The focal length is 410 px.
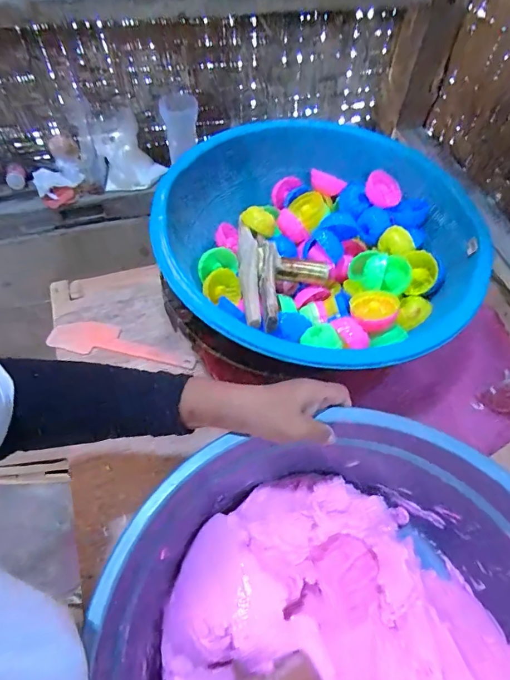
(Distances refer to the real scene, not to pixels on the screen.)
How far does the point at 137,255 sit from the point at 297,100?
1.749 feet

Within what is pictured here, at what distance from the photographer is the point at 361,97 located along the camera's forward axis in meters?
0.95

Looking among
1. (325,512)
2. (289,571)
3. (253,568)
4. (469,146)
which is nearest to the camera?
(253,568)

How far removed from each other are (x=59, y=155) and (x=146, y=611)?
865mm

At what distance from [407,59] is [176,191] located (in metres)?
0.68

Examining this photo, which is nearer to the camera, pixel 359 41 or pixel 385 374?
pixel 385 374

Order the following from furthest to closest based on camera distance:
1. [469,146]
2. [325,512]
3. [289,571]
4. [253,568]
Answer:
[469,146]
[325,512]
[289,571]
[253,568]

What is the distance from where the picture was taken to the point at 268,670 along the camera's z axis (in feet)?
1.13

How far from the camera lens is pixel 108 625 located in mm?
324

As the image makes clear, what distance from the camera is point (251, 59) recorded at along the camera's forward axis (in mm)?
831

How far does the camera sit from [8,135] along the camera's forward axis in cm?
81.2

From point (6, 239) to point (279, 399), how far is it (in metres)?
0.80

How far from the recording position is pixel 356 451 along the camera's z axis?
0.43 metres

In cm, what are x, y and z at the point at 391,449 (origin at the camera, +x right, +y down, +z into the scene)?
(13.8, 11.1, 41.1)

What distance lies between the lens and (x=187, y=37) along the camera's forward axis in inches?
30.09

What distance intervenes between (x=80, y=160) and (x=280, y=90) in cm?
46.0

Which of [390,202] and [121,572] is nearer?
[121,572]

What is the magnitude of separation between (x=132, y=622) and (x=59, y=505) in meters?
1.06

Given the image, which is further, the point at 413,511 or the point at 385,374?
the point at 385,374

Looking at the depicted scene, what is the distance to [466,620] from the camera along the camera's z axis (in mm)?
425

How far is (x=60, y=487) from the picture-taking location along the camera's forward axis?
1.27 meters

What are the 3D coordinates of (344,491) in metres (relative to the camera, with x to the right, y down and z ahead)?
(0.102, 0.173, 0.466)

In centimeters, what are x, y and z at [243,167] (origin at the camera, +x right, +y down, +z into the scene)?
(-1.9, -27.3, 64.1)
